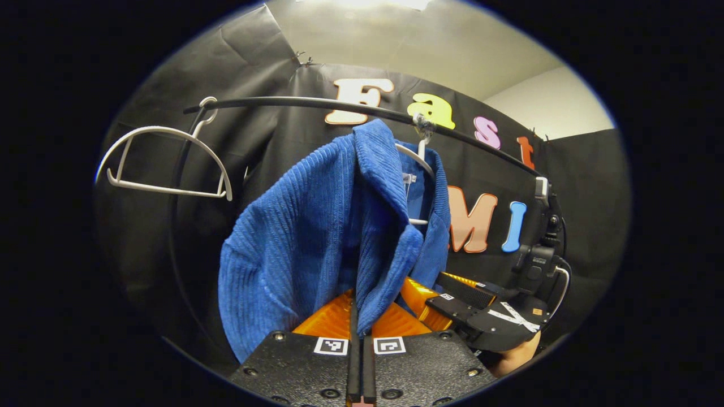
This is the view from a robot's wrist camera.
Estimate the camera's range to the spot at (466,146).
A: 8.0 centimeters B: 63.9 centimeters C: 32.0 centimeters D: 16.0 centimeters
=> B
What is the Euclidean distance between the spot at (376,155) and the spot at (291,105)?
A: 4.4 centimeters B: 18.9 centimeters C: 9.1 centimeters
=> B
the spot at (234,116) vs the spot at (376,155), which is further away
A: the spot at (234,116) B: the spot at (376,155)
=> A
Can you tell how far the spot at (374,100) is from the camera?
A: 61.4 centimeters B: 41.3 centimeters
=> A
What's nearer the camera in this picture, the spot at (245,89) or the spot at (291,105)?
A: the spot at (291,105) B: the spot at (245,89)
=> A
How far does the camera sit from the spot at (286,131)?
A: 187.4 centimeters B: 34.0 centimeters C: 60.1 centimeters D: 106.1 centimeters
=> C
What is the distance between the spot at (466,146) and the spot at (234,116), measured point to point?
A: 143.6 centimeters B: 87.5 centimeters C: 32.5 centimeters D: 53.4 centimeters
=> B
